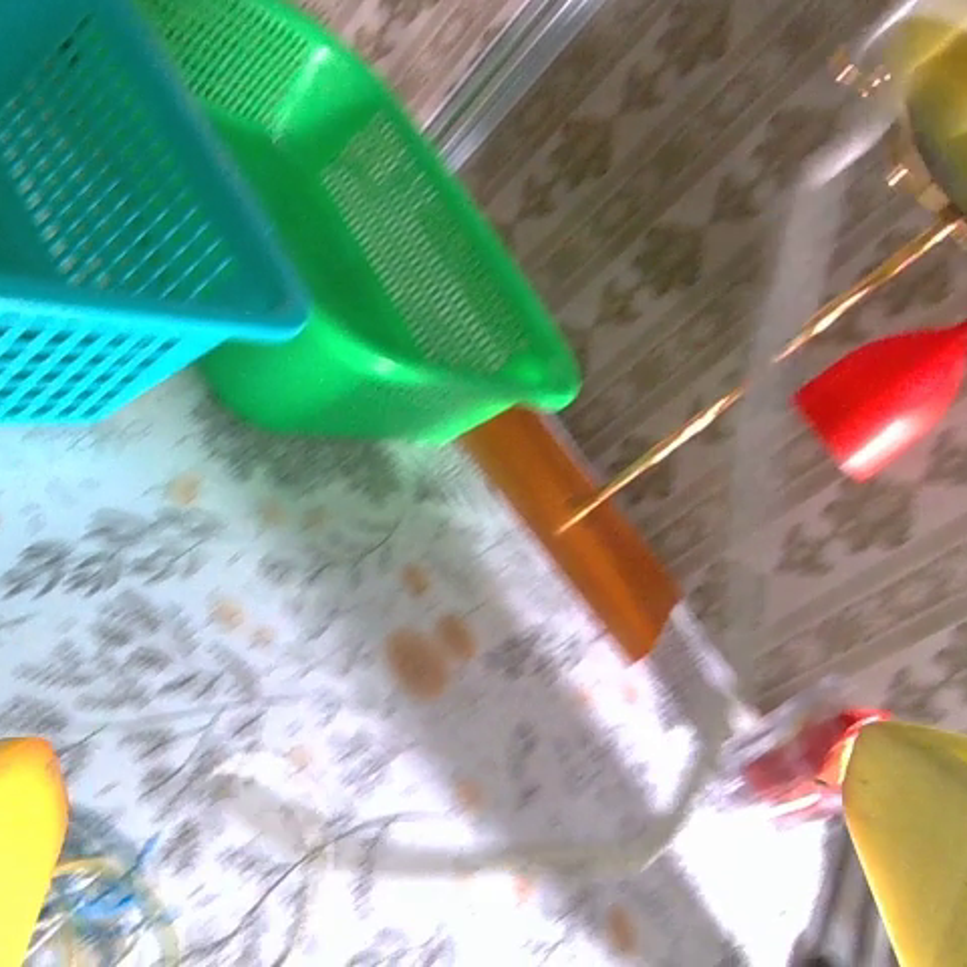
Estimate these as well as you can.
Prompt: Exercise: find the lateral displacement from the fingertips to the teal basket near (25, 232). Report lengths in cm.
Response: 19.9 to the left

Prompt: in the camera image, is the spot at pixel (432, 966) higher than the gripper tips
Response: No

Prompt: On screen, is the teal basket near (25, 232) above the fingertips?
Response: Yes

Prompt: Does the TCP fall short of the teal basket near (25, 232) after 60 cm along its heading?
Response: No

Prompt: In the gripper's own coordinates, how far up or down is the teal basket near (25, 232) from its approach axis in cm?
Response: 1.8 up

